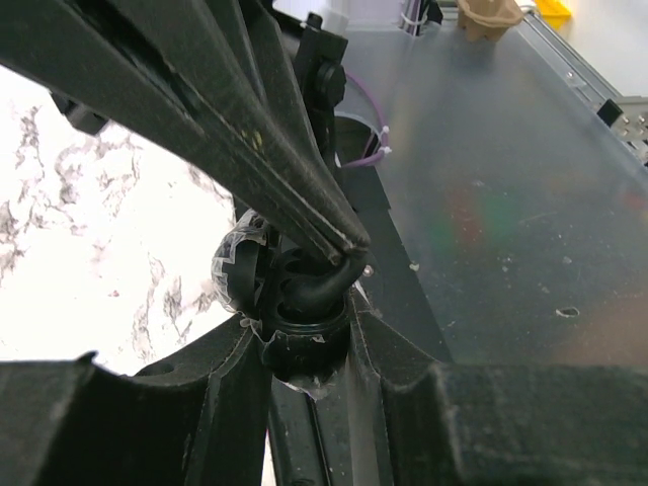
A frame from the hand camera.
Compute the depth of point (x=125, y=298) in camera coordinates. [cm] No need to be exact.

I'd estimate 33 centimeters.

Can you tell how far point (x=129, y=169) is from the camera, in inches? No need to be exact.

It's roughly 16 inches from the lens.

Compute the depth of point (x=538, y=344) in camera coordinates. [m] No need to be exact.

It's 0.35 meters away.

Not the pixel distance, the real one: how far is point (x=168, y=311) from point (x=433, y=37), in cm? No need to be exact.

~61 centimeters

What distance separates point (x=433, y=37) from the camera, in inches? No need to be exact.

It's 26 inches away.

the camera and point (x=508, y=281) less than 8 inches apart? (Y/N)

N.

